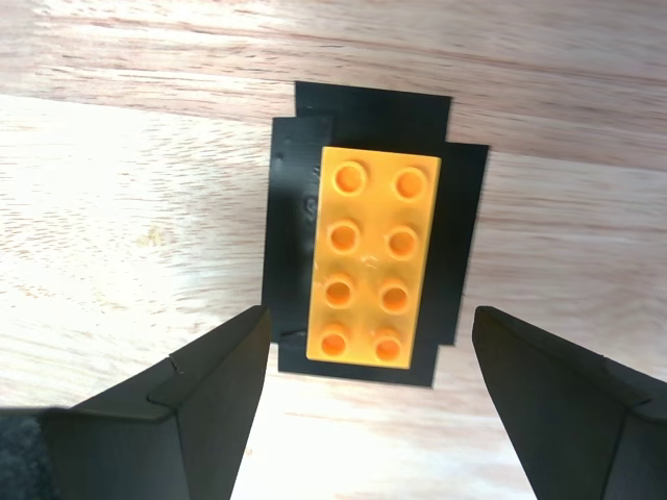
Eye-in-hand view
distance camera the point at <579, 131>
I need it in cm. 13.3 cm
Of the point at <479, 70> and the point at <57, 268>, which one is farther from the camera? the point at <57, 268>
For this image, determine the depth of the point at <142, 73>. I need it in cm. 13.3 cm
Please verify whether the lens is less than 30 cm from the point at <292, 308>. yes
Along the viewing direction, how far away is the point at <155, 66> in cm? 13.2 cm
